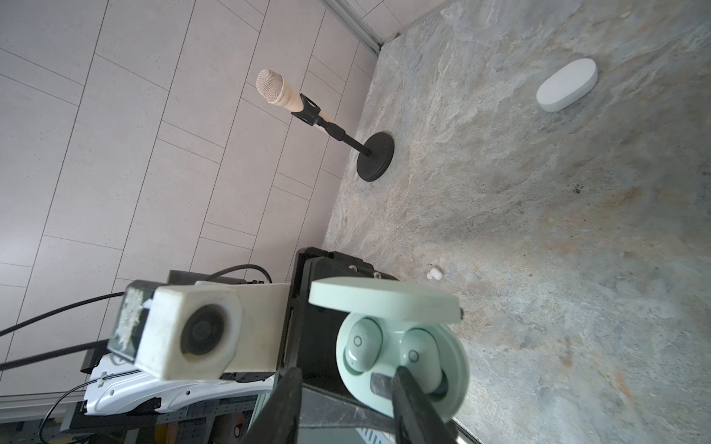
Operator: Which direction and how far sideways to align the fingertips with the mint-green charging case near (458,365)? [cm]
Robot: 3.9 right
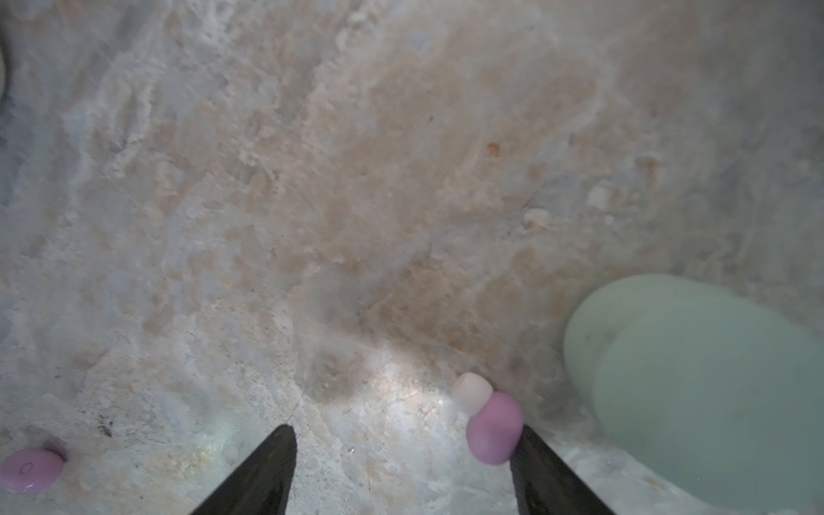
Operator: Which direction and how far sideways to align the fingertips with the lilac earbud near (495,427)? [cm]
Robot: 2.9 right
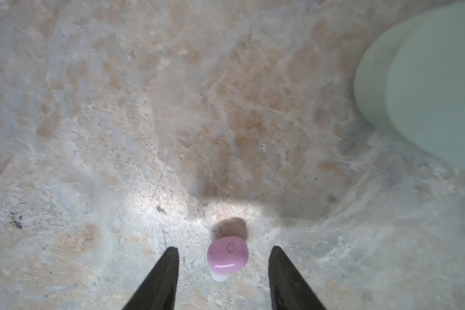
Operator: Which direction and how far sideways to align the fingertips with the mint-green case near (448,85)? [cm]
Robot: 7.0 right
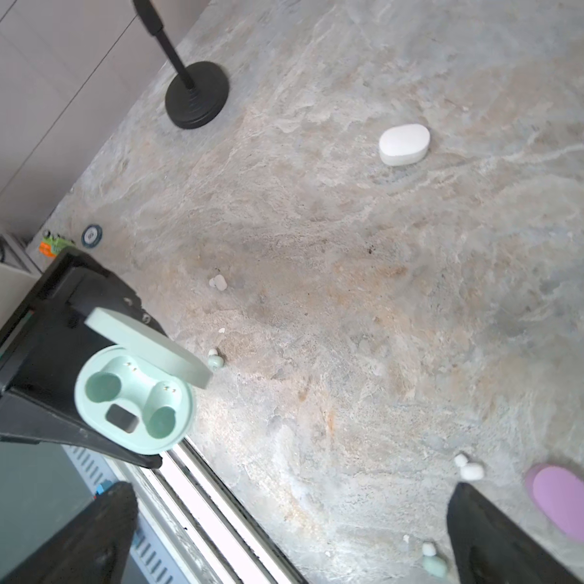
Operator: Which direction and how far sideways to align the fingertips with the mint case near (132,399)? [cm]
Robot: 8.1 left
